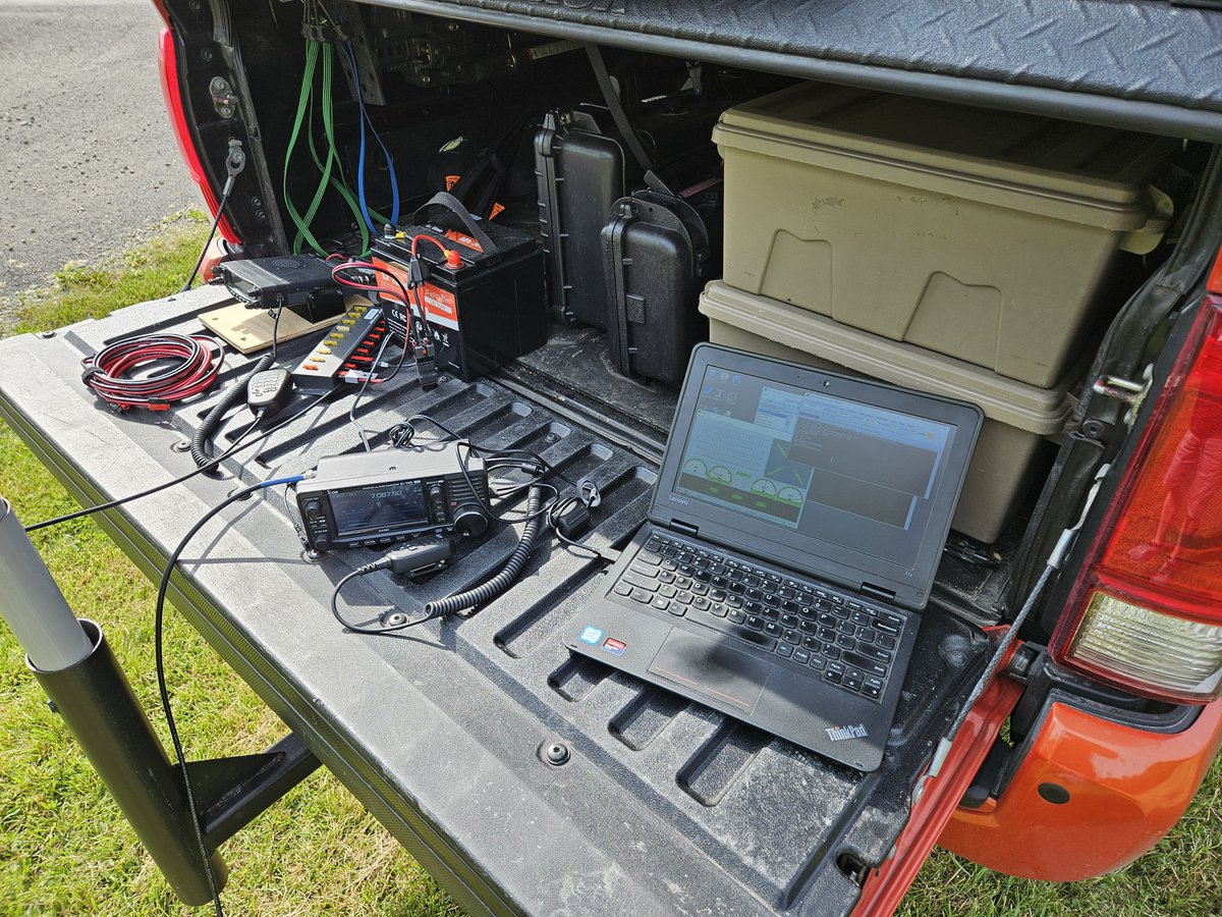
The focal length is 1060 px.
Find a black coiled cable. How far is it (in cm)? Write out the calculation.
Position in the image: (468, 594)
Endpoints: (348, 629), (544, 524)
Size in pixels = √((544 − 348)² + (629 − 524)²) = 222 px
Actual size ≈ 22.1 cm
Distance = focal length × actual size ÷ size in pixels = 1060 × 22.1 ÷ 222 = 105.5 cm
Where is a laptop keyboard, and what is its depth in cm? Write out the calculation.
Position in the image: (768, 611)
Endpoints: (633, 560), (892, 658)
Size in pixels = √((892 − 633)² + (658 − 560)²) = 277 px
Actual size ≈ 26.6 cm
Distance = focal length × actual size ÷ size in pixels = 1060 × 26.6 ÷ 277 = 101.8 cm
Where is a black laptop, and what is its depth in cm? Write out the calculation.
Position in the image: (788, 549)
Endpoints: (719, 707), (862, 380)
Size in pixels = √((862 − 719)² + (707 − 380)²) = 357 px
Actual size ≈ 34.6 cm
Distance = focal length × actual size ÷ size in pixels = 1060 × 34.6 ÷ 357 = 102.7 cm
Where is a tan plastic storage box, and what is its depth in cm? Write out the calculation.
Position in the image: (936, 219)
Endpoints: (727, 185), (1149, 249)
Size in pixels = √((1149 − 727)² + (249 − 185)²) = 427 px
Actual size ≈ 39.5 cm
Distance = focal length × actual size ÷ size in pixels = 1060 × 39.5 ÷ 427 = 98.1 cm
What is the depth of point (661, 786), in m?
0.88
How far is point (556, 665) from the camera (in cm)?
97.6
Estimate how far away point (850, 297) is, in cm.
105.6
